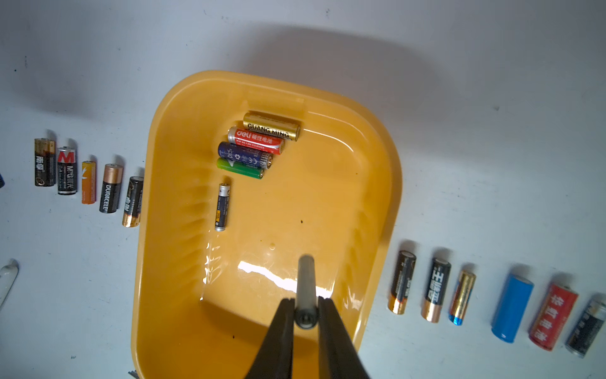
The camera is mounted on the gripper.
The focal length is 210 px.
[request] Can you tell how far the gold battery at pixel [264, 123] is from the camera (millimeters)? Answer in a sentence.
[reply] The gold battery at pixel [264, 123] lies at roughly 177 mm from the camera.
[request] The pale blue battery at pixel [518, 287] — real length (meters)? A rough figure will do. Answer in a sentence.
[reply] Based on the photo, the length of the pale blue battery at pixel [518, 287] is estimated at 0.05 m.
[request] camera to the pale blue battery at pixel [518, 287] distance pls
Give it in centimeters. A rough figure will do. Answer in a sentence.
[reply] The camera is separated from the pale blue battery at pixel [518, 287] by 16 cm.
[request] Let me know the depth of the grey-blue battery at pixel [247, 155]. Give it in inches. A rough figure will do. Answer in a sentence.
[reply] In this image, the depth of the grey-blue battery at pixel [247, 155] is roughly 7 in.
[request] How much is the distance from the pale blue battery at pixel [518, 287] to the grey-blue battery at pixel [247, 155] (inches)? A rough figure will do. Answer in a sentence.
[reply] Measured point to point, the pale blue battery at pixel [518, 287] and the grey-blue battery at pixel [247, 155] are 9 in apart.
